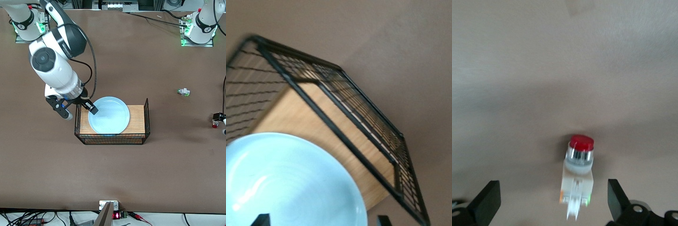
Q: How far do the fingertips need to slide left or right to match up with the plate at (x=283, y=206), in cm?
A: 5.1cm left
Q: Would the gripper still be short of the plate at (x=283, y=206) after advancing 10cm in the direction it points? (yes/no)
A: no
